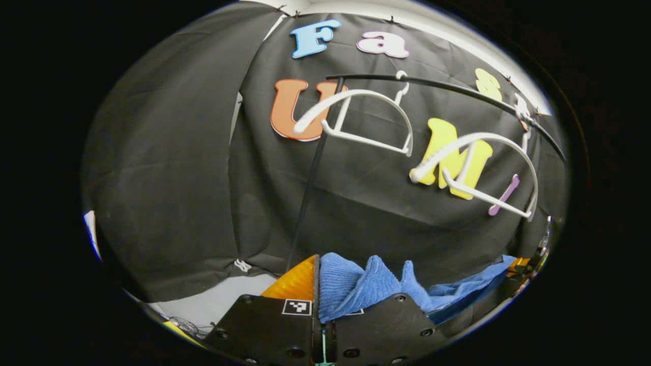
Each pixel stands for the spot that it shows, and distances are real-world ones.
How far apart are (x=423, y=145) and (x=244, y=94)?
0.74 meters

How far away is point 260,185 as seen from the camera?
0.65 meters

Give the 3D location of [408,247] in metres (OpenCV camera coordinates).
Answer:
(0.358, 0.311, 0.582)

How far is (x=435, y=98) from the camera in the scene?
394 millimetres

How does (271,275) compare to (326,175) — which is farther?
(271,275)

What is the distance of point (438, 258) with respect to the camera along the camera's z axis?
55.8 centimetres

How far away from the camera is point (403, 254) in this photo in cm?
59.7

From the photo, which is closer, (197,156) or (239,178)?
(197,156)

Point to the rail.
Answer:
(457, 88)

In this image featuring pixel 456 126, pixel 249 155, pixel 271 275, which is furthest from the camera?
pixel 271 275

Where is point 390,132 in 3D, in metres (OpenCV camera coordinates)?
(0.216, -0.193, 0.475)

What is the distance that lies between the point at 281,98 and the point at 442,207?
778 millimetres

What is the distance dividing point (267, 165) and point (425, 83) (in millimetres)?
587

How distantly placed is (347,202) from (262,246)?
57.2cm

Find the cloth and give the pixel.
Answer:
[377, 290]

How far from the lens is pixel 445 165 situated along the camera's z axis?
0.45 meters

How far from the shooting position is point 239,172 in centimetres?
63.7

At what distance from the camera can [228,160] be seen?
0.62 meters

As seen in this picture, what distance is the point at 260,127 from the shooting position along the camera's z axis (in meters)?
0.56
